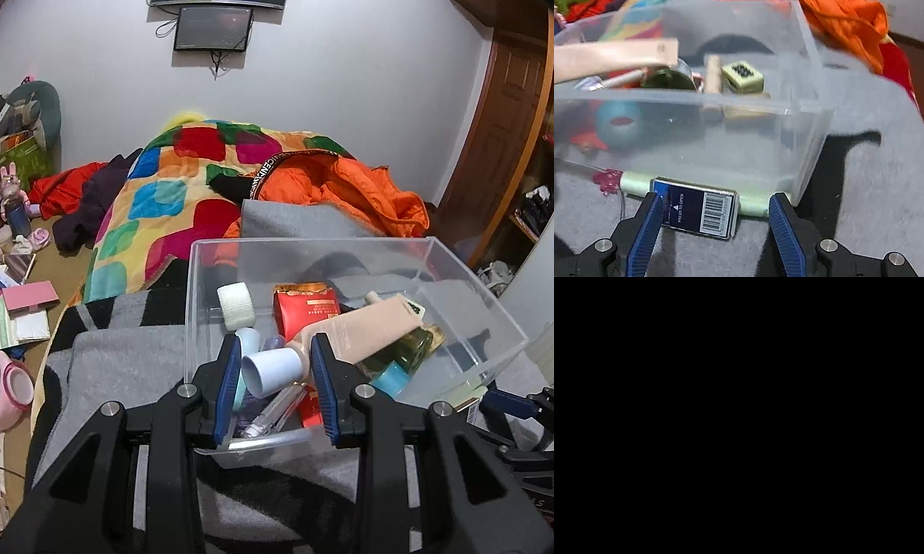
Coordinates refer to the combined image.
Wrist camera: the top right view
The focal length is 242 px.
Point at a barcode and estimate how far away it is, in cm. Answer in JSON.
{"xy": [714, 213], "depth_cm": 12.7}
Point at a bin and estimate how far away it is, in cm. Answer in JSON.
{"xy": [797, 130], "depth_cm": 8.9}
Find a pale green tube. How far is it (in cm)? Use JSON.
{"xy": [636, 185], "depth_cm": 14.4}
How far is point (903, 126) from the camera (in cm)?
17.1
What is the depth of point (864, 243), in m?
0.12
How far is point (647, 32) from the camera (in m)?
0.24
